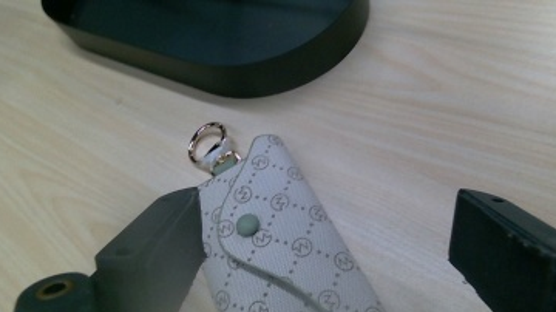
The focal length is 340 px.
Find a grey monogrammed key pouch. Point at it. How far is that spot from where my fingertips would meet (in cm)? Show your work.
Where the fingertips would meet: at (322, 204), depth ≈ 11.2 cm
Grey monogrammed key pouch: at (297, 303), depth ≈ 13.5 cm
Ahead = object depth - fingertip depth = 13.5 - 11.2 = 2.3 cm
Right of the fingertips ≈ -0.8 cm
Down from the fingertips ≈ 4.1 cm
Distance = sqrt(ahead^2 + right^2 + down^2) = sqrt(2.3^2 + (-0.8)^2 + 4.1^2) = 4.8 cm
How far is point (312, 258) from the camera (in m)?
0.137
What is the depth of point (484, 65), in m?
0.194
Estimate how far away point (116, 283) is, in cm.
6.4
